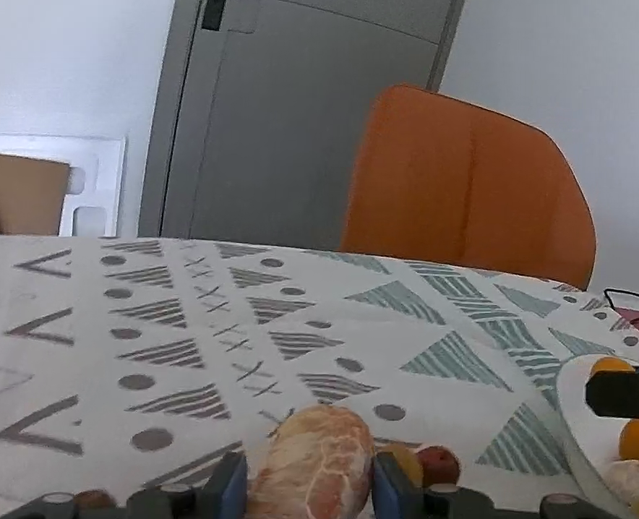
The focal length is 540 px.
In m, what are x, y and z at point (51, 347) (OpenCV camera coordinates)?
(-0.145, 0.044, 0.263)

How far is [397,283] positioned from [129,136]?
1.264m

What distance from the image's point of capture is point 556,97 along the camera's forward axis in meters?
1.241

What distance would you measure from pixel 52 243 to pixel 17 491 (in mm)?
242

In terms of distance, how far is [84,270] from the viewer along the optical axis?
0.348m

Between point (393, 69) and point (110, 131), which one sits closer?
point (110, 131)

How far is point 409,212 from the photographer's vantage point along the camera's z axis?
0.719m

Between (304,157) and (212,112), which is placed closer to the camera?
(212,112)

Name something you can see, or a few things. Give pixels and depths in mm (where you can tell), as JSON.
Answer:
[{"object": "small dark red fruit", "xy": [440, 464], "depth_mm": 231}, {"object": "small orange fruit", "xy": [405, 462]}, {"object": "grey door", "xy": [317, 35], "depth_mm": 1534}]

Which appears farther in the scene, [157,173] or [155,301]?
[157,173]

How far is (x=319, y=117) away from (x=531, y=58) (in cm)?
66.7

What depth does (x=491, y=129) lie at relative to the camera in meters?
0.823

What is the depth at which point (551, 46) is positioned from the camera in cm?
126.2

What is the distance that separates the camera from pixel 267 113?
158.9 centimetres

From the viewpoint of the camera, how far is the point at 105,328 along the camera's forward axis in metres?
0.292

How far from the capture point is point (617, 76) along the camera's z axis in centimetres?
105.9

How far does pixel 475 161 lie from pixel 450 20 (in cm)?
106.0

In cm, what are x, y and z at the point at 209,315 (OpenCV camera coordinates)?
(-6.9, 3.4, 33.2)
